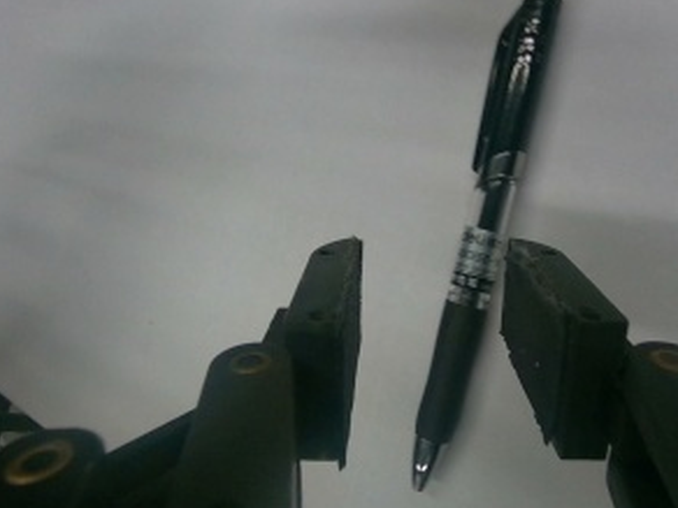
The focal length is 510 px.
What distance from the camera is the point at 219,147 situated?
20.8 centimetres

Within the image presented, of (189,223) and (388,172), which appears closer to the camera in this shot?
(388,172)

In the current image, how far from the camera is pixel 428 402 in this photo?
13.7 cm

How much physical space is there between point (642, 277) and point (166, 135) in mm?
194

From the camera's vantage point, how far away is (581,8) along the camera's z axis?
5.10 inches

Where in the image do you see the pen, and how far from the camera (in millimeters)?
(502,147), 131 millimeters

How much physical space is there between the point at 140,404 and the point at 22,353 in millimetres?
102

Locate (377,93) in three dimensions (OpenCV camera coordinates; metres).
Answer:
(0.013, -0.053, 0.166)

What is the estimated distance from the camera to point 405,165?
0.157m

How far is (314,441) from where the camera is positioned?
0.245 feet

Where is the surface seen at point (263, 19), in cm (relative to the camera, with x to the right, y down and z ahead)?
(-2.9, -9.1, 19.9)

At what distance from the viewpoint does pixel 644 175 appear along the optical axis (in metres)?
0.118

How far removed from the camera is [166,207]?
224mm

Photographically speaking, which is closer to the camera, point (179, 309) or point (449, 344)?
point (449, 344)

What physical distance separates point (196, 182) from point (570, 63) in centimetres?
14.8

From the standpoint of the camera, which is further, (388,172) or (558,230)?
(388,172)

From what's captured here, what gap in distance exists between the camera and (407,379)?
0.151 m

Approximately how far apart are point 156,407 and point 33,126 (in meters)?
0.181
